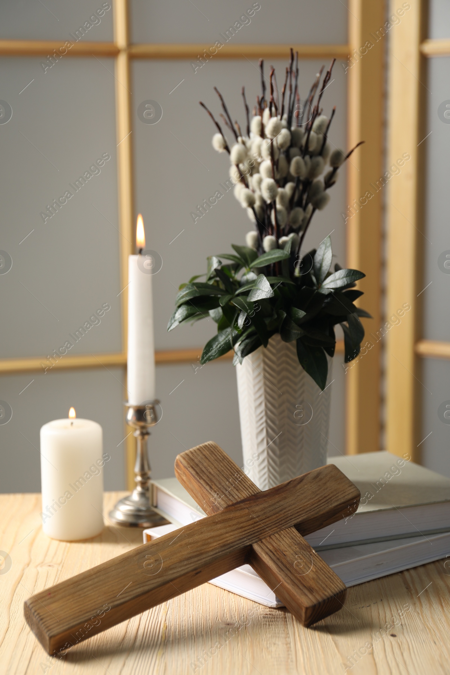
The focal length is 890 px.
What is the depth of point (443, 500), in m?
0.690
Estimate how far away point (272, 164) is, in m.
0.713
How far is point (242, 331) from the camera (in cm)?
70.1
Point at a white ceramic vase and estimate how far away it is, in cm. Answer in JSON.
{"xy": [281, 414], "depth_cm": 70.9}
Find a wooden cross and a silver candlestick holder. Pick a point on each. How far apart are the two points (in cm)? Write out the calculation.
Wooden cross: at (210, 551), depth ≈ 59.0 cm
Silver candlestick holder: at (140, 495), depth ≈ 77.5 cm
Difference across the image ≈ 6.4 cm
Depth difference = 77.5 − 59.0 = 18.5 cm
Total distance = √(difference across the image² + depth difference²) = √(6.4² + 18.5²) = 19.6 cm
